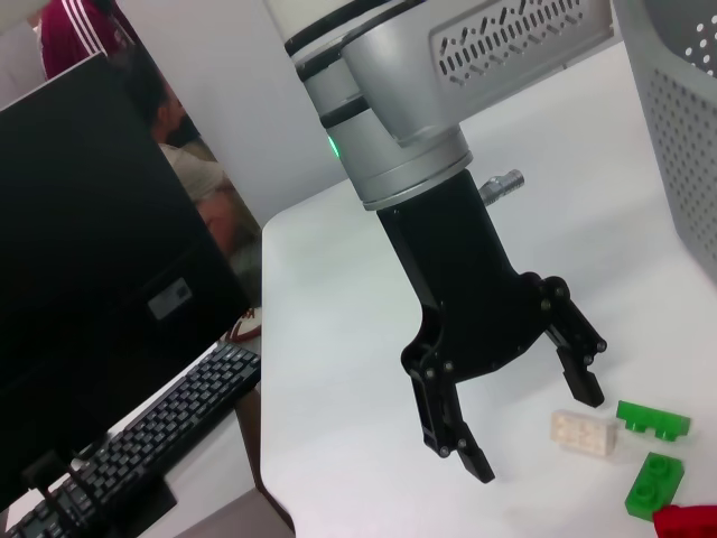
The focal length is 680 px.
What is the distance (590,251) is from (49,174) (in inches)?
19.46

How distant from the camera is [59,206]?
0.665 m

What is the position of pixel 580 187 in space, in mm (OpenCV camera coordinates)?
(170, -67, 537)

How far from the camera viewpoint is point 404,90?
9.94 inches

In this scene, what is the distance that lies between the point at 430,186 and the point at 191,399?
0.673 metres

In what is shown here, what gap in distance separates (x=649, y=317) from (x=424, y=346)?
0.164 meters

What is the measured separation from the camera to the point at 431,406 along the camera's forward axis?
1.041 feet

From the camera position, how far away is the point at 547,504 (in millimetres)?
344

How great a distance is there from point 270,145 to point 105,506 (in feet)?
1.480

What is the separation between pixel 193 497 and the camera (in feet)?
2.515

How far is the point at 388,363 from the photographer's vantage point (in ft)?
1.574

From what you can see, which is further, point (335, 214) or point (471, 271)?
point (335, 214)

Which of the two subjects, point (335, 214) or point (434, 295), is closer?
point (434, 295)

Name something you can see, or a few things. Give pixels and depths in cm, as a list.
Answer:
- keyboard [146, 438]: 84.7 cm
- monitor [101, 280]: 71.4 cm
- white block [585, 432]: 36.6 cm

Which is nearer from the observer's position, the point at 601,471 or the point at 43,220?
the point at 601,471

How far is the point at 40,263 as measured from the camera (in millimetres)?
671

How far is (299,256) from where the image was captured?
66.2 cm

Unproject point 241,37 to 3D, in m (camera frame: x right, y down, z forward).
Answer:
(-0.127, -0.242, 0.702)
